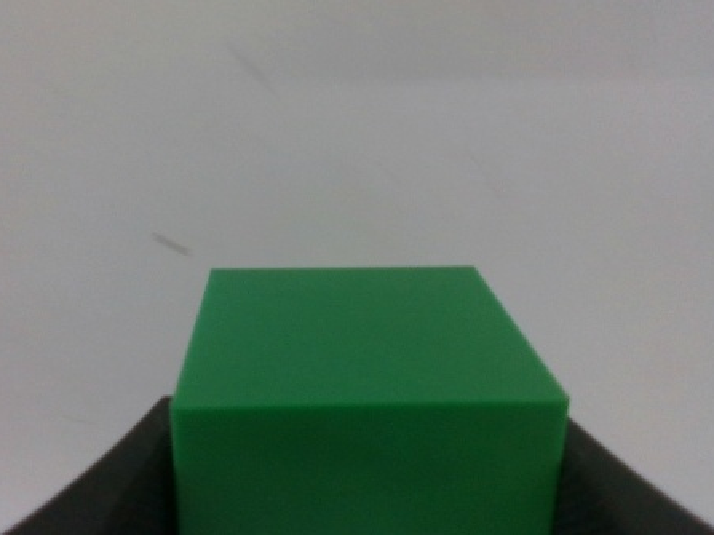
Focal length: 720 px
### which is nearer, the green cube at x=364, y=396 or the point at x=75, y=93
the green cube at x=364, y=396

